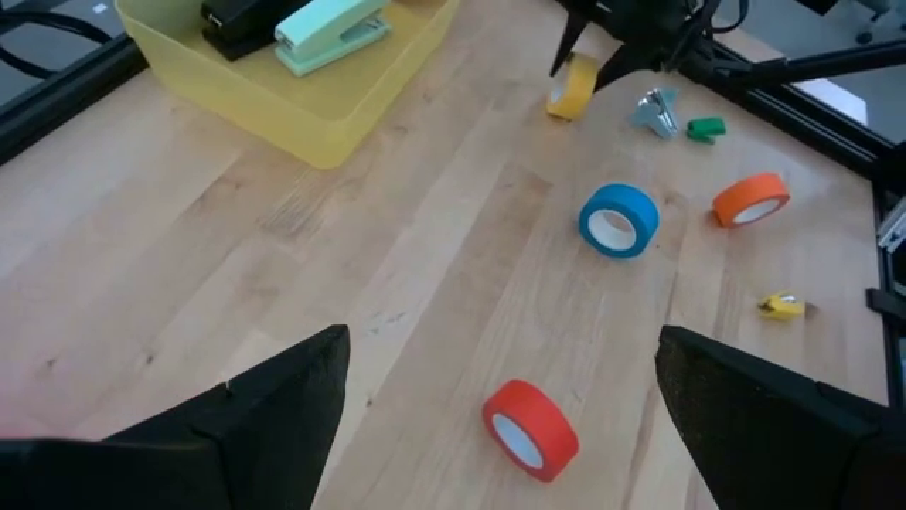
**If I flick the blue tape sideways toward whichever left-or-right border of the image is closest, does it go left or right?**
right

**If the blue tape were nudged toward the picture's centre line, which way would it travel, right or left?**
left

**Suppose someone nudged the yellow tape roll seen at (571, 94) closer to the gripper. In the camera's view, would it shift right or left?**
left

**If the image is covered over from the top downward, is the yellow tape roll seen at (571, 94) hidden before the blue tape?**
yes

